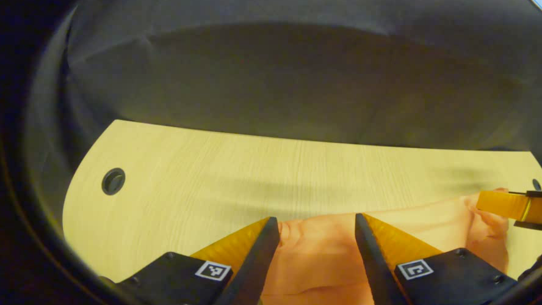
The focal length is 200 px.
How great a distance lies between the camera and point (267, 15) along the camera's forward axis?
0.670 ft

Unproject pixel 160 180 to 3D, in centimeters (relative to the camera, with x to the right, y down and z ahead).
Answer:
(-21.0, 6.2, 32.3)

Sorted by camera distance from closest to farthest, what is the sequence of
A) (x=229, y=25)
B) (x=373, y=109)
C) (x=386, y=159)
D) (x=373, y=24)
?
(x=373, y=24)
(x=229, y=25)
(x=373, y=109)
(x=386, y=159)

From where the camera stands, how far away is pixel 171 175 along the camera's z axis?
33.2cm

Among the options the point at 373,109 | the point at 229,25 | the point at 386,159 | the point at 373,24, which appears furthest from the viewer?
the point at 386,159

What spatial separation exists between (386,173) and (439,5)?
13.34 inches

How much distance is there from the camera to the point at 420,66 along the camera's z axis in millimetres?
193

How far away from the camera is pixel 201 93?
317mm

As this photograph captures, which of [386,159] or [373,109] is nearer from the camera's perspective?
[373,109]

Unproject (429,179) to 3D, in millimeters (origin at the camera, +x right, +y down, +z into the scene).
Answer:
(308, 73, 290)

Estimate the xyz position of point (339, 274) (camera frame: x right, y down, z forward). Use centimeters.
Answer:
(6.3, 15.6, 16.6)

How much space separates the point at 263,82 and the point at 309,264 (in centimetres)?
28.5

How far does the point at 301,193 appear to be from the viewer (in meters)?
0.303

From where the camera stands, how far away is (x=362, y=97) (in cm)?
26.2

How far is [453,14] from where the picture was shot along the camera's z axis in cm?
10.4

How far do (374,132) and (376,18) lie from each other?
225 millimetres

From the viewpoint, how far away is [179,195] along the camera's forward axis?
0.301 metres

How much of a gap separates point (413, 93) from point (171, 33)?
419mm

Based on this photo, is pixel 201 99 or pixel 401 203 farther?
pixel 201 99

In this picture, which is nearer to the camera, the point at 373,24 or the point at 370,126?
the point at 373,24

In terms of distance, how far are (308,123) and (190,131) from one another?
0.870ft

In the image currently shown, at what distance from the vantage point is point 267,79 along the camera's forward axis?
0.909 feet

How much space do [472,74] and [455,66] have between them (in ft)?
0.159
